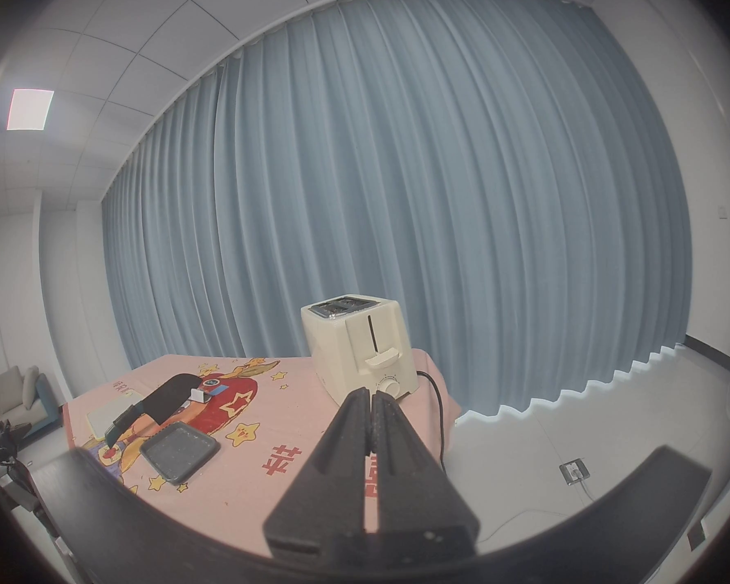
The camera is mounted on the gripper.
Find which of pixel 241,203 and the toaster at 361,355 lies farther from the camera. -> Pixel 241,203
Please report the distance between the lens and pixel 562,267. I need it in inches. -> Roughly 30.6 inches
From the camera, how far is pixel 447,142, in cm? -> Roughly 79.9 centimeters
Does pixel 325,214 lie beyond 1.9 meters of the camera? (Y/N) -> N
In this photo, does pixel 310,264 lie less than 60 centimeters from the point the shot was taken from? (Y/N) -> N
